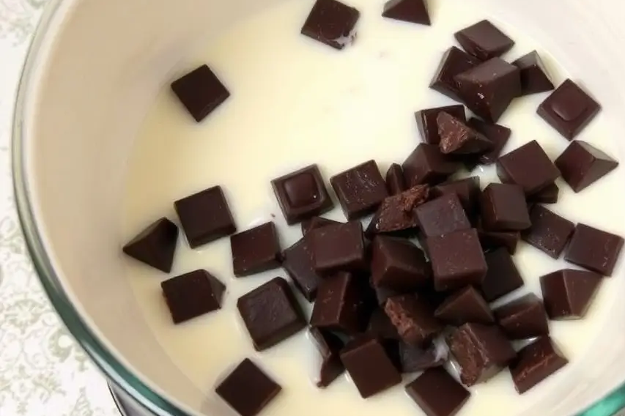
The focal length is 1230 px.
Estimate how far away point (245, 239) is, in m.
0.35
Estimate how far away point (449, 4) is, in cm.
39.5
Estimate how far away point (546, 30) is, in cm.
38.8
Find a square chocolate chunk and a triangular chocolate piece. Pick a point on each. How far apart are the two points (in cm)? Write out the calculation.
Square chocolate chunk: at (271, 313), depth ≈ 34.0 cm
Triangular chocolate piece: at (409, 5), depth ≈ 38.2 cm
Gap in the image plane ≈ 10.0 cm
Depth gap = 38.2 - 34.0 = 4.2 cm
Total distance = √(gap in the image plane² + depth gap²) = √(10.0² + 4.2²) = 10.8 cm
